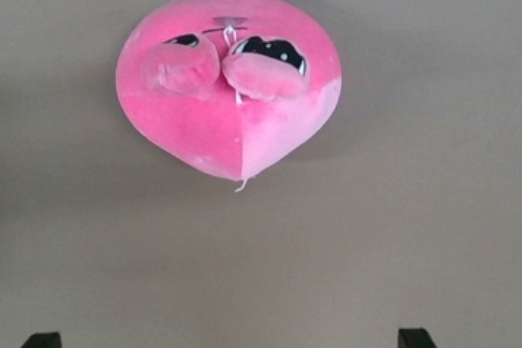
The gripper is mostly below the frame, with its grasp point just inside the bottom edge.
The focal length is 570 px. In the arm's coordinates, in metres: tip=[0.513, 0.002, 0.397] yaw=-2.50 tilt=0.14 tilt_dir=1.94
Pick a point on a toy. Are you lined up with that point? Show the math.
Toy: pixel (228, 77)
Spot straight below the gripper: (262, 128)
Offset right in the picture ≈ -0.021 m
Offset up in the picture ≈ 0.042 m
Picture right, in the arm's axes = (cos(yaw), sin(yaw)) = (cos(-2.50), sin(-2.50)) = (-0.801, -0.598)
Picture up, in the arm's axes = (-sin(yaw), cos(yaw)) = (0.598, -0.801)
Move = offset right × picture right + offset up × picture up = -0.021 × (-0.801, -0.598) + 0.042 × (0.598, -0.801) = (0.042, -0.021) m
Target = tip + move = (0.513, 0.002) + (0.042, -0.021) = (0.555, -0.019) m
Length of the move = √(0.042² + (-0.021)²) = 0.047 m
Lined up (within 0.02 m)? 0.047 ≥ 0.02, so no
